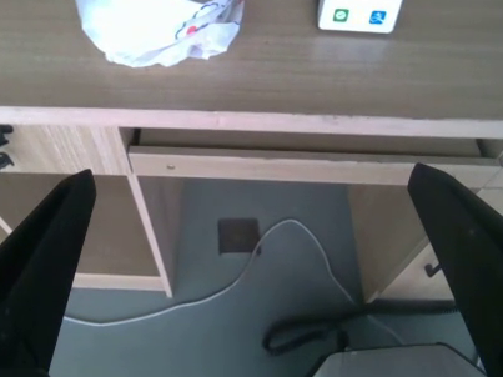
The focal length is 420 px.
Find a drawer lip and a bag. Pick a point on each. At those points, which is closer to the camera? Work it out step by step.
Drawer lip: pixel (160, 161), depth ≈ 57.8 cm
Bag: pixel (150, 28), depth ≈ 46.6 cm
Depths: 46.6 < 57.8
Answer: bag
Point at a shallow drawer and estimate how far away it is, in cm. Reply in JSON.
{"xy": [60, 149], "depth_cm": 56.2}
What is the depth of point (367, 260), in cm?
106.4
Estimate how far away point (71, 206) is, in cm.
11.4
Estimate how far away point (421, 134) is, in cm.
47.3
